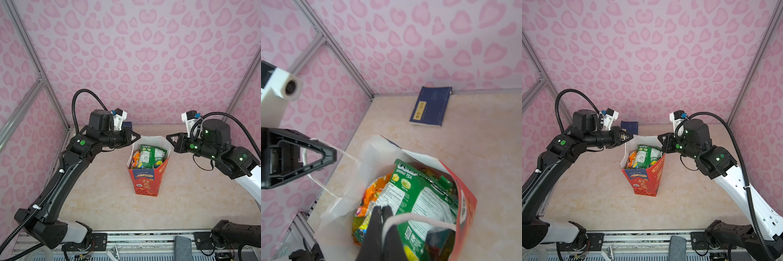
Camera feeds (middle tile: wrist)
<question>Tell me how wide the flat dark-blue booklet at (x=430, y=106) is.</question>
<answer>Approx. 5 inches</answer>
